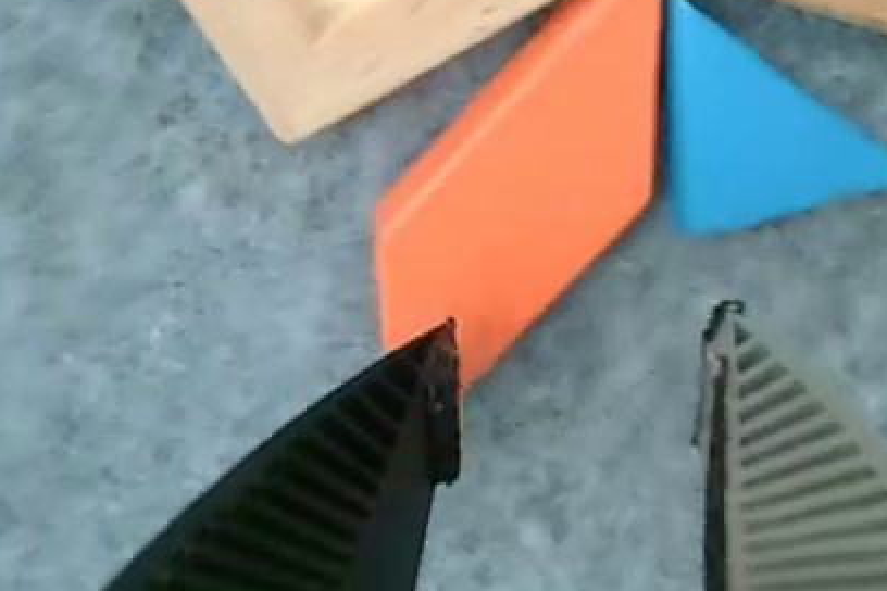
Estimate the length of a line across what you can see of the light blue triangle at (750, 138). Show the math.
Actual size ~ 2.3 cm
Edges: (685, 228), (792, 83)
Apparent size = sqrt((792 - 685)**2 + (228 - 83)**2) = 180 px
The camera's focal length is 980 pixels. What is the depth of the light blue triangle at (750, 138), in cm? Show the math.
Distance from the camera = focal length * actual size / apparent size = 980 * 2.3 / 180 = 12.5 cm
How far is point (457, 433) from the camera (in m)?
0.118
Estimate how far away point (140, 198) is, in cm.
11.9
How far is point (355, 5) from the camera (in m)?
0.108
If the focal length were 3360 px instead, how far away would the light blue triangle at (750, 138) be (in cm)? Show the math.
Distance from the camera = focal length * actual size / apparent size = 3360 * 2.3 / 180 = 42.9 cm
